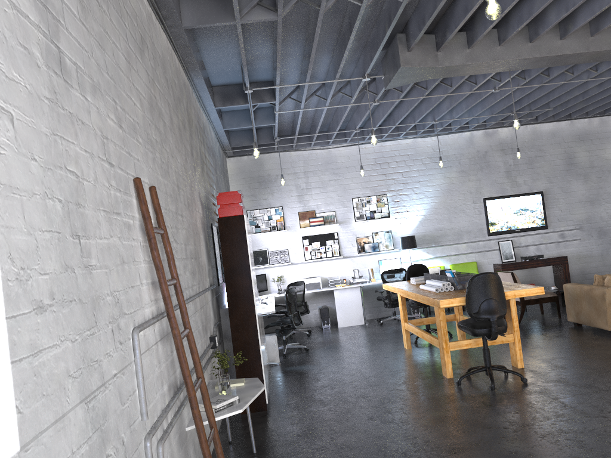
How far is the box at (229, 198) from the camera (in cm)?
561.7
